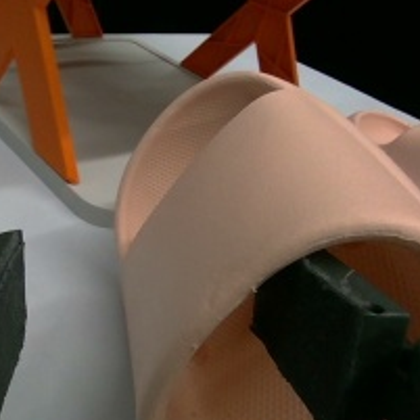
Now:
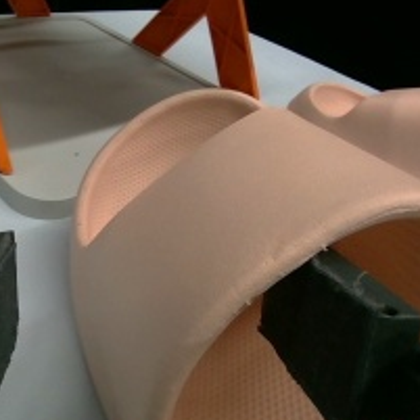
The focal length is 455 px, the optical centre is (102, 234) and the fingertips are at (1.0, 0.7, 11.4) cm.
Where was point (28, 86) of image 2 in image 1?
[87, 103]
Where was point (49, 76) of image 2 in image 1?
[105, 94]
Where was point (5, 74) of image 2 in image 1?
[68, 91]
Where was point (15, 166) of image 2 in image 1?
[82, 176]
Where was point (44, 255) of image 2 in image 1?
[105, 262]
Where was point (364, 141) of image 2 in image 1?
[409, 169]
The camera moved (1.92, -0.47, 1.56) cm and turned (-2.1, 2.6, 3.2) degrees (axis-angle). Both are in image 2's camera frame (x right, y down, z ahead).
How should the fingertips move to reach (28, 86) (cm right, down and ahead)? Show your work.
Match in image 1: (87, 103)
Lens distortion: small
Corrected for the turn = (87, 103) rotated by (2.1, -2.6, -3.2) degrees = (58, 86)
Disparity in x = 58 - 28 = 30 px
Pixels from centre = 58 - 102 = -44 px
Depth = (focal length * move right - pixels from centre * move ahead) / disparity = (455 * 1.92 - (-44) * 1.56) / 30 = (873.6 - (-68.64)) / 30 = 942.24 / 30 = 31.4 cm
Right of the camera = (x - centre x) * depth / focal length = (28 - 102) * 31.4 / 455 = -5.1 cm
Down from the camera = (y - centre y) * depth / focal length = (86 - 234) * 31.4 / 455 = -10.2 cm
From the fingertips = (right, down, depth) - fingertips = (-5.1, -10.2, 31.4) - (1.0, 0.7, 11.4) = (-6.1, -10.9, 20.0) cm
Is that point where the fingertips would close? no
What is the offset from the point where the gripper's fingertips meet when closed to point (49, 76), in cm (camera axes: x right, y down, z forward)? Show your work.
Match in image 1: (105, 94)
Lens distortion: small
Corrected for the turn = (105, 94) rotated by (2.1, -2.6, -3.2) degrees = (76, 76)
Disparity in x = 76 - 49 = 27 px
Pixels from centre = 76 - 102 = -26 px
Depth = (focal length * move right - pixels from centre * move ahead) / disparity = (455 * 1.92 - (-26) * 1.56) / 27 = (873.6 - (-40.56)) / 27 = 914.16 / 27 = 33.9 cm
Right of the camera = (x - centre x) * depth / focal length = (49 - 102) * 33.9 / 455 = -3.9 cm
Down from the camera = (y - centre y) * depth / focal length = (76 - 234) * 33.9 / 455 = -11.8 cm
From the fingertips = (right, down, depth) - fingertips = (-3.9, -11.8, 33.9) - (1.0, 0.7, 11.4) = (-4.9, -12.5, 22.5) cm
Is that point where the fingertips would close? no
